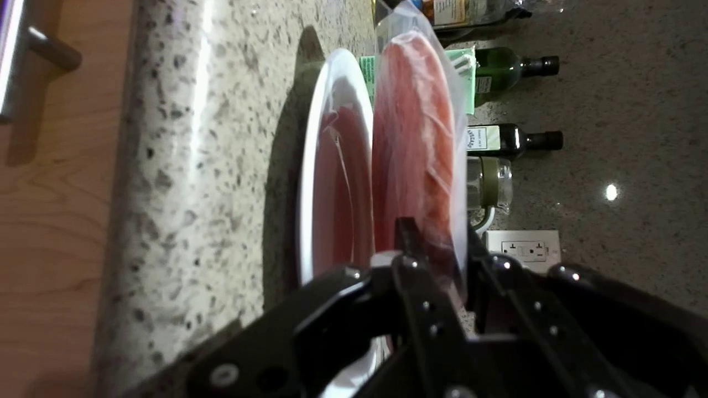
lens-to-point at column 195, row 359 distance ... 12 cm
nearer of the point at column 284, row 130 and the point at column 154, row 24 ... The point at column 154, row 24
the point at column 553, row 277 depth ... 12 cm
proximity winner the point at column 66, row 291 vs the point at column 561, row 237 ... The point at column 66, row 291
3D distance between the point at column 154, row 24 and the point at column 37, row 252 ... 10 cm
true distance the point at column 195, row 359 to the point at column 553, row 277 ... 11 cm
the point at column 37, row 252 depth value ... 16 cm
